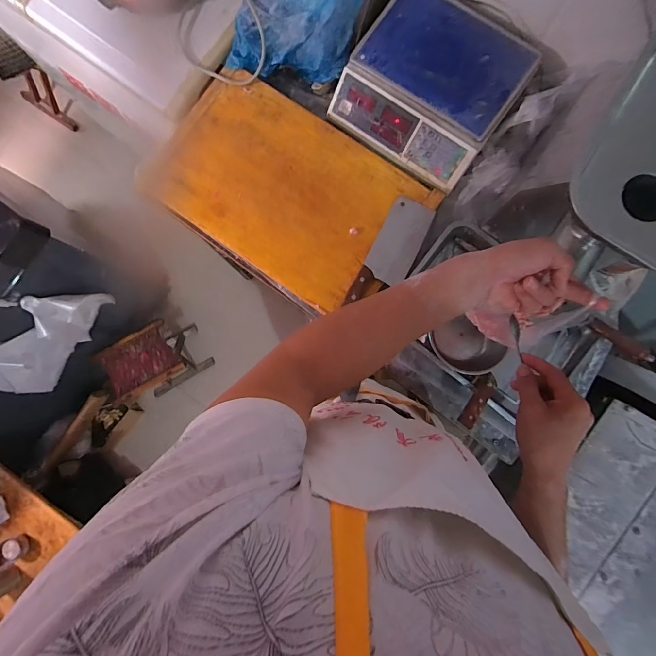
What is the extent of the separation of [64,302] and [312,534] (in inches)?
45.53

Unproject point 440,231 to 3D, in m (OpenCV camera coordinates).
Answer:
(0.249, -0.213, 0.786)

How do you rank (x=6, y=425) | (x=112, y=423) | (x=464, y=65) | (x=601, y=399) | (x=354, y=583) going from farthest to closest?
(x=112, y=423) → (x=6, y=425) → (x=601, y=399) → (x=464, y=65) → (x=354, y=583)

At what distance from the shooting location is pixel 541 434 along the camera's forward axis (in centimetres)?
42.8

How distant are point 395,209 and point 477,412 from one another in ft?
1.49

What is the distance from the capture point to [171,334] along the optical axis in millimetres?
1703

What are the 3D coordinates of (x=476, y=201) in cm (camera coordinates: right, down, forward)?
(33.2, -28.4, 79.7)

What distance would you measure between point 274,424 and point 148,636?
148 mm

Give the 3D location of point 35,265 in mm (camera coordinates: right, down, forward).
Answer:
(-1085, -234, 1309)

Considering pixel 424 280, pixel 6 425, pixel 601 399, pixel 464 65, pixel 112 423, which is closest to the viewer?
pixel 424 280

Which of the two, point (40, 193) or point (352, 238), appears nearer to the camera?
point (352, 238)

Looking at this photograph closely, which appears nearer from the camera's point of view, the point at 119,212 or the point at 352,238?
the point at 352,238

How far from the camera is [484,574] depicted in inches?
8.56

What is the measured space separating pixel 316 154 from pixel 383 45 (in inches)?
9.79

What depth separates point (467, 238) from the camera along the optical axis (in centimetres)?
78.8

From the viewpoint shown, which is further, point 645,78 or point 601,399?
point 601,399

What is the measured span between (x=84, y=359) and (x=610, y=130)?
176.2 centimetres

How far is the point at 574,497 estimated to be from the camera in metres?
0.74

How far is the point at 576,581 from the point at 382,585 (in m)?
0.76

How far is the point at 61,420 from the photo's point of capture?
143.7 centimetres

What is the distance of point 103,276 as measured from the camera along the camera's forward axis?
1500 millimetres

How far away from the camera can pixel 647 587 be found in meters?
0.67

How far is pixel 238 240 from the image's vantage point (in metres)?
0.78
